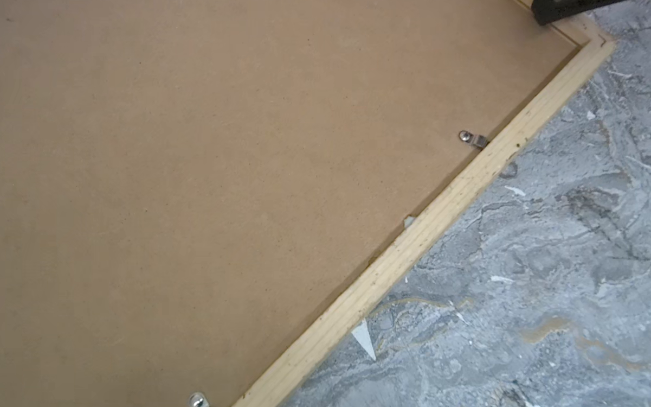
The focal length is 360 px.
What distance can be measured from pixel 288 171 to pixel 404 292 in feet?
0.299

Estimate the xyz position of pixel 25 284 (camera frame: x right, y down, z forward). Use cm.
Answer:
(-14.8, 3.9, 19.3)

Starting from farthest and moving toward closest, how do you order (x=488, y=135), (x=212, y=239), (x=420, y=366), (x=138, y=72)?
(x=138, y=72) > (x=488, y=135) > (x=212, y=239) > (x=420, y=366)

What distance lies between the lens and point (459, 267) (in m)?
0.196

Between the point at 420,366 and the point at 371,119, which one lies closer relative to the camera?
the point at 420,366

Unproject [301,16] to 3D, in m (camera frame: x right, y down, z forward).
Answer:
(-0.014, -0.114, 0.261)

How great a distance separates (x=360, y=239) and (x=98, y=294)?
133 millimetres

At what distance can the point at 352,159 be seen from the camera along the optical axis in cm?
21.5

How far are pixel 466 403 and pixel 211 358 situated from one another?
127 millimetres

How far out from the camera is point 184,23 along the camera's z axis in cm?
26.1

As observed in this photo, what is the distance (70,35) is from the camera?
0.846 feet

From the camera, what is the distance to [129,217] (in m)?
0.205

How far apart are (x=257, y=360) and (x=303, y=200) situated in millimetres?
81

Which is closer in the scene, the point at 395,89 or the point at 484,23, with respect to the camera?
the point at 395,89

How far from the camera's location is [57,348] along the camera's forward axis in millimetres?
179

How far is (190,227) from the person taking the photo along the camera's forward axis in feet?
0.661

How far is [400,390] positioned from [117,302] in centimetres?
14.6

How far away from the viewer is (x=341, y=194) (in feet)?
0.675

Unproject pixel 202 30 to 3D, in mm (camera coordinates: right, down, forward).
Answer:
(-77, -102, 258)

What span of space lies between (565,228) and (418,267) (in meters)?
0.093

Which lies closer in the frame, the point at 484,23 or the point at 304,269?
the point at 304,269

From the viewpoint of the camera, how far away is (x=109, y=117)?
232mm

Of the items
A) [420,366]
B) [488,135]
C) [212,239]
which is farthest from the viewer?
[488,135]
